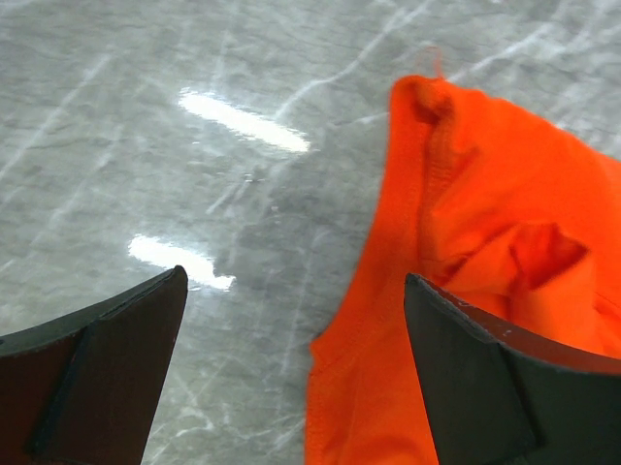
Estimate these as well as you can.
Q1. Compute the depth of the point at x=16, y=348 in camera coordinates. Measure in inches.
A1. In camera coordinates, the point at x=16, y=348 has a depth of 2.9in.

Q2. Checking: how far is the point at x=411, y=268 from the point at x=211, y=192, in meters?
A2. The distance of the point at x=411, y=268 from the point at x=211, y=192 is about 0.130m.

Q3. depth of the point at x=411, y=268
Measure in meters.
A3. The camera is separated from the point at x=411, y=268 by 0.233m.

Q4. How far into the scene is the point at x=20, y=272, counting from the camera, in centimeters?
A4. Seen from the camera, the point at x=20, y=272 lies at a depth of 22.4cm.

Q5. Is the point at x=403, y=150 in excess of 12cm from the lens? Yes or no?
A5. Yes.

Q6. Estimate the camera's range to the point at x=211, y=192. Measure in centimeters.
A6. Seen from the camera, the point at x=211, y=192 lies at a depth of 22.5cm.

